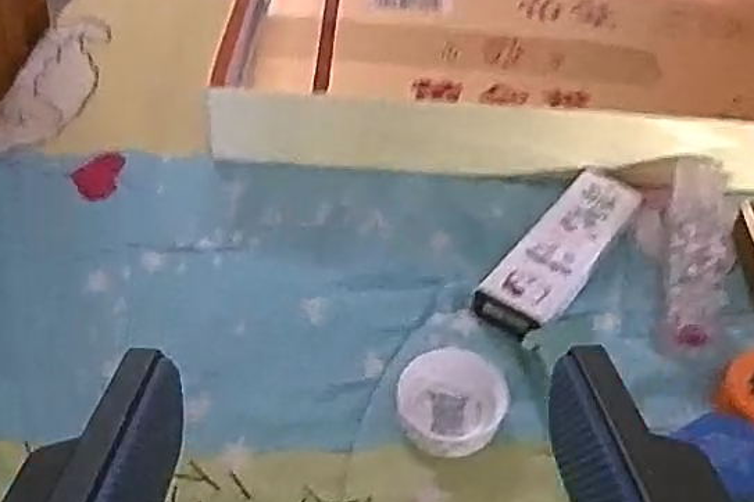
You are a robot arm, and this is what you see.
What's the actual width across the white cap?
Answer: roughly 3.2 centimetres
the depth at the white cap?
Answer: roughly 23.9 centimetres
